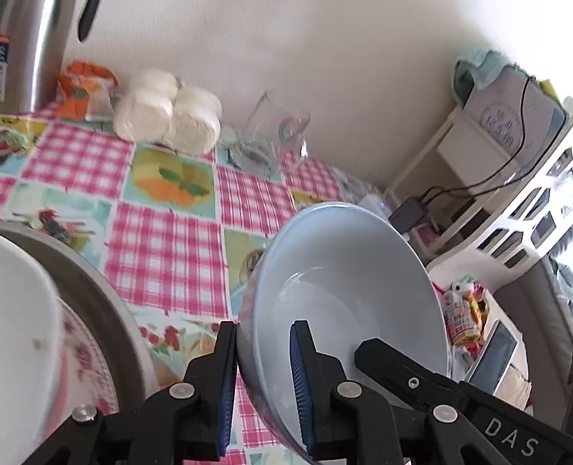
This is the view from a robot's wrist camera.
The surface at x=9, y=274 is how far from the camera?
0.104 m

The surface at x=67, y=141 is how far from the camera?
0.318 m

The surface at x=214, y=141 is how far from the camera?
0.421 m

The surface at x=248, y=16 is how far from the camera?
0.443 m

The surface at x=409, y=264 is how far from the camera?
0.165 m

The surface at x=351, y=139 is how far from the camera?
0.669 m

